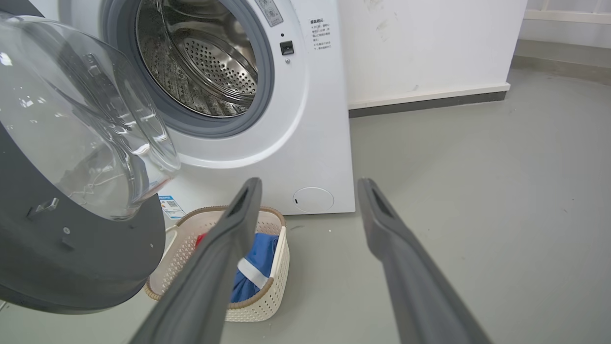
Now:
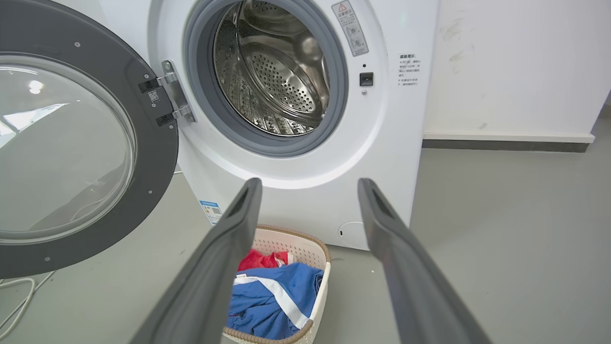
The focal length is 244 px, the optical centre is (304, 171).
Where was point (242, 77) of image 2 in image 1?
[177, 65]
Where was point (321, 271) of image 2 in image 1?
[277, 236]
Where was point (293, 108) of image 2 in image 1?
[236, 92]
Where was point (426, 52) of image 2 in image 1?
[333, 14]
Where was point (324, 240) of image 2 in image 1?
[280, 209]
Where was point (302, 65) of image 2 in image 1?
[236, 47]
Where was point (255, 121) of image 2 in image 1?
[199, 108]
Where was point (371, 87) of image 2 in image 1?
[293, 55]
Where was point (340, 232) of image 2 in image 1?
[295, 200]
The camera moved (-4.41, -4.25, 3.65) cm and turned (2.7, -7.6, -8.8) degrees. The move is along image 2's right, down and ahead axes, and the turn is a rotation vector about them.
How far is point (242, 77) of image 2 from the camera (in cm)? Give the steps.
Match in image 1: (177, 65)
Lens distortion: small
Without the rotation = (177, 65) rotated by (-2.7, 7.6, 8.8) degrees = (233, 69)
Parallax in x = 233 - 242 = -9 px, too small to triangulate
Depth by eye ≈ 84.8 cm
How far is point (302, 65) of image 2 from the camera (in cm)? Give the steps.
Match in image 1: (236, 47)
Lens distortion: small
Without the rotation = (236, 47) rotated by (-2.7, 7.6, 8.8) degrees = (289, 58)
Parallax in x = 289 - 302 = -13 px
Pixels from centre = 289 - 304 = -15 px
Depth = (focal length * move right - pixels from centre * move ahead) / parallax = (244 * (-4.41) - (-15) * 3.65) / (-13) = (-1076.04 - (-54.75)) / (-13) = -1021.29 / (-13) = 78.6 cm
